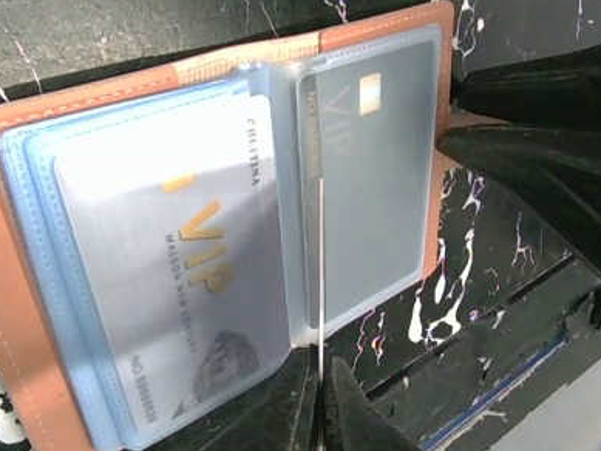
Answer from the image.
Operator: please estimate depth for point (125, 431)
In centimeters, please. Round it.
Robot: 17 cm
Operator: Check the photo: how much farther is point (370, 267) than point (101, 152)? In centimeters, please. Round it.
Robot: 8 cm
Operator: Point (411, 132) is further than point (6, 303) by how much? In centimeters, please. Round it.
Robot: 6 cm
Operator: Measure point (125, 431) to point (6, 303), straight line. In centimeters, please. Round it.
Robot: 5 cm
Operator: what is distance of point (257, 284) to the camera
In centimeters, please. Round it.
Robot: 18 cm
